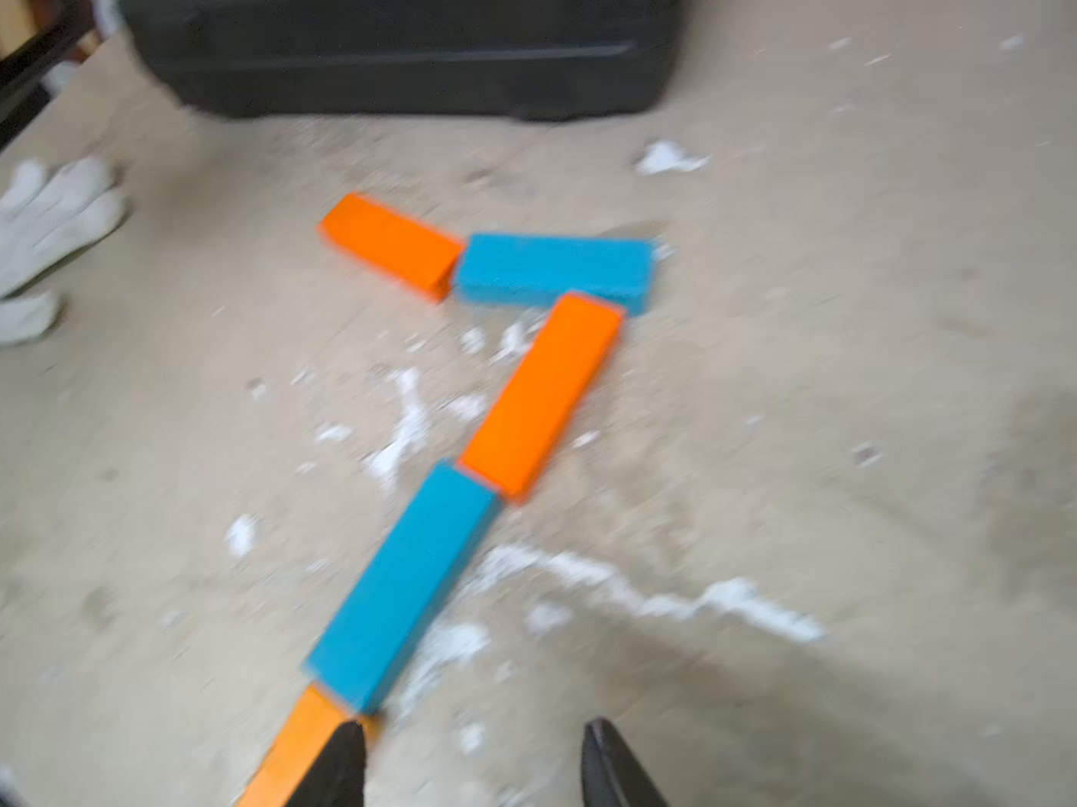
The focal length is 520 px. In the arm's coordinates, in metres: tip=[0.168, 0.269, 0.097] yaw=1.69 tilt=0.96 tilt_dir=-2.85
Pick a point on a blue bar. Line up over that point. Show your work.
Blue bar: pixel (402, 578)
Where the gripper would land: (534, 749)
Offset right in the picture ≈ -0.045 m
Offset up in the picture ≈ 0.053 m
Picture right, in the arm's axes = (cos(yaw), sin(yaw)) = (cos(1.69), sin(1.69)) = (-0.119, 0.993)
Picture up, in the arm's axes = (-sin(yaw), cos(yaw)) = (-0.993, -0.119)
Move = offset right × picture right + offset up × picture up = -0.045 × (-0.119, 0.993) + 0.053 × (-0.993, -0.119) = (-0.047, -0.051) m
Target = tip + move = (0.168, 0.269) + (-0.047, -0.051) = (0.121, 0.218) m
Length of the move = √((-0.047)² + (-0.051)²) = 0.069 m
Lined up already (within 0.02 m)? 0.069 ≥ 0.02, so no
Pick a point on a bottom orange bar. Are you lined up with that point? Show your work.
Bottom orange bar: pixel (266, 793)
Where the gripper would land: (534, 749)
Offset right in the picture ≈ -0.090 m
Offset up in the picture ≈ -0.014 m
Picture right, in the arm's axes = (cos(yaw), sin(yaw)) = (cos(1.69), sin(1.69)) = (-0.119, 0.993)
Picture up, in the arm's axes = (-sin(yaw), cos(yaw)) = (-0.993, -0.119)
Move = offset right × picture right + offset up × picture up = -0.090 × (-0.119, 0.993) + (-0.014) × (-0.993, -0.119) = (0.025, -0.088) m
Target = tip + move = (0.168, 0.269) + (0.025, -0.088) = (0.193, 0.181) m
Length of the move = √(0.025² + (-0.088)²) = 0.091 m
Lined up (within 0.02 m)? 0.091 ≥ 0.02, so no
